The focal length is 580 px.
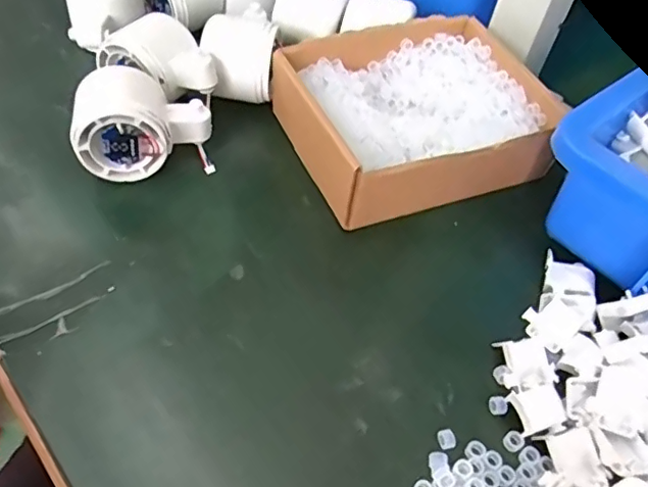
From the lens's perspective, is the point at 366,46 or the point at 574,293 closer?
the point at 574,293

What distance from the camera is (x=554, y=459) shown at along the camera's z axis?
0.925ft

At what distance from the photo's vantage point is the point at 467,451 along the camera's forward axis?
0.28 metres

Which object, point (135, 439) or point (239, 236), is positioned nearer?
point (135, 439)

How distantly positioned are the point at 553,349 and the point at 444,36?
0.25 metres

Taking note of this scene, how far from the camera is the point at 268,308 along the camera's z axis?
0.32 m

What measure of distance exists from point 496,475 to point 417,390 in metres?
0.05

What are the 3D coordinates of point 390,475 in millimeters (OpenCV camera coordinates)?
(31, 109, 273)

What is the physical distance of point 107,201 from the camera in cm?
36.5

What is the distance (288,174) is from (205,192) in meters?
0.06

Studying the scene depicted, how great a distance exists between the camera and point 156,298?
317 mm

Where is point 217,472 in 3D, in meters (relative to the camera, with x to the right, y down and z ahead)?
(-0.049, 0.105, 0.264)

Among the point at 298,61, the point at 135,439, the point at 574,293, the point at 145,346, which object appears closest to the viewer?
the point at 135,439

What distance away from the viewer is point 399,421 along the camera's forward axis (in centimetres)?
29.1

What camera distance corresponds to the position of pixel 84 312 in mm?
309

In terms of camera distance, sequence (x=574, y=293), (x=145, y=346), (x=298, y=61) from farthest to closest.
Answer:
(x=298, y=61)
(x=574, y=293)
(x=145, y=346)

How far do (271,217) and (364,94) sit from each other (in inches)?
4.55

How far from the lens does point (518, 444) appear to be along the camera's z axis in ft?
0.94

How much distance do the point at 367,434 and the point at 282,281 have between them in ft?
0.33

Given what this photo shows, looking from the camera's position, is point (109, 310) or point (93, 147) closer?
point (109, 310)

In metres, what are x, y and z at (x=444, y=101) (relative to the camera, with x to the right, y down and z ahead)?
(0.089, -0.105, 0.429)

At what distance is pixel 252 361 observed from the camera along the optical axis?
29.8 cm

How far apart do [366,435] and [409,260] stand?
0.12m
